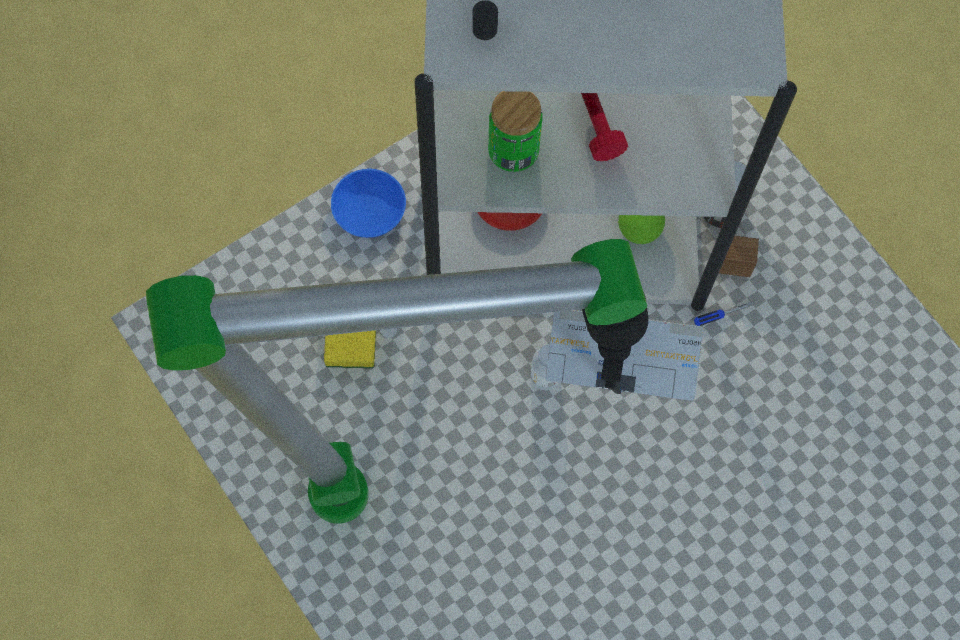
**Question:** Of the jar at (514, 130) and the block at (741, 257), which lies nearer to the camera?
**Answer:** the jar

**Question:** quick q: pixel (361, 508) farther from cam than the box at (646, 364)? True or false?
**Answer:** true

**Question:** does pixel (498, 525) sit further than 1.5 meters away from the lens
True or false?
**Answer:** true

